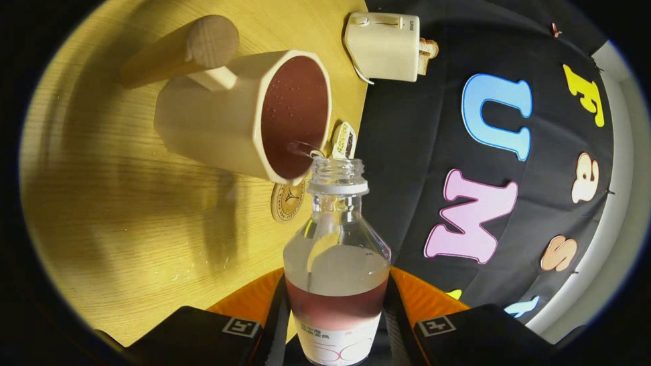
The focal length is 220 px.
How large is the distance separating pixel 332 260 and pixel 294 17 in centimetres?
31.5

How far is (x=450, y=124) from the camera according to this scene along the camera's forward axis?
598 mm

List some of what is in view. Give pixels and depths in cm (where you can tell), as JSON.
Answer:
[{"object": "bottle", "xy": [335, 263], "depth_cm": 9.7}, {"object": "table", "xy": [108, 216]}, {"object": "cup", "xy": [248, 119], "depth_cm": 6.5}, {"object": "coaster", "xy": [287, 201], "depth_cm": 30.4}, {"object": "cream toaster", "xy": [384, 45], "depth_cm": 33.7}]

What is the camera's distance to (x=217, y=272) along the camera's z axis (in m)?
0.19

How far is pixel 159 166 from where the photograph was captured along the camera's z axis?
0.12 metres

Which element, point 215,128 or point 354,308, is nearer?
point 215,128

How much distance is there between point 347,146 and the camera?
0.50 meters

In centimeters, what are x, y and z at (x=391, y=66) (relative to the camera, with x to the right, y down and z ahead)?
(14.3, -30.1, 41.2)

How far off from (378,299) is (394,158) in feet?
2.03

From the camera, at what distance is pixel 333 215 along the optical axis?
0.344ft

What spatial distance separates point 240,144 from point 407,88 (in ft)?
2.35

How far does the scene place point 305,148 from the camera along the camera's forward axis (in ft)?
0.39

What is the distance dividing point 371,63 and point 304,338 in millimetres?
547

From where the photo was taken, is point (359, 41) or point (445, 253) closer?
point (359, 41)

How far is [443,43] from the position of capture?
0.56m

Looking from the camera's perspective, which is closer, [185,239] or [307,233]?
[307,233]

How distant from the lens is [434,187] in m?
0.64

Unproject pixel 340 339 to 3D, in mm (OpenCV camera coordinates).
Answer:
(6, 110, 101)
